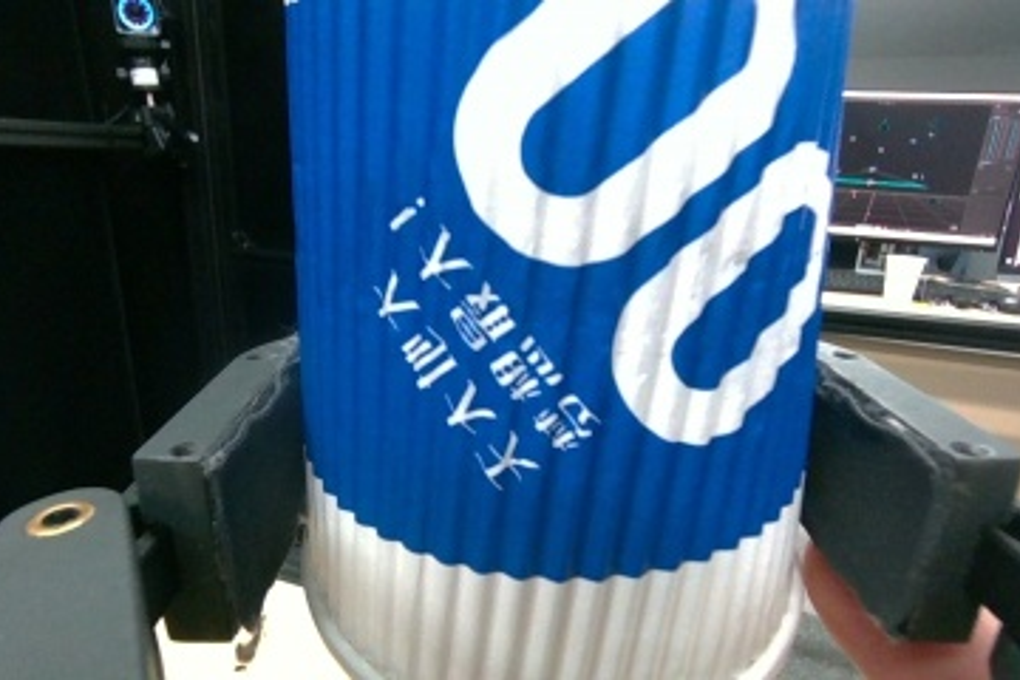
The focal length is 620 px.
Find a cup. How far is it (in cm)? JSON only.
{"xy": [562, 151], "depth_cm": 5.3}
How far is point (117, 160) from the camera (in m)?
1.115
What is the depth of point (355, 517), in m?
0.070
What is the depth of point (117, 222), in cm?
114.0
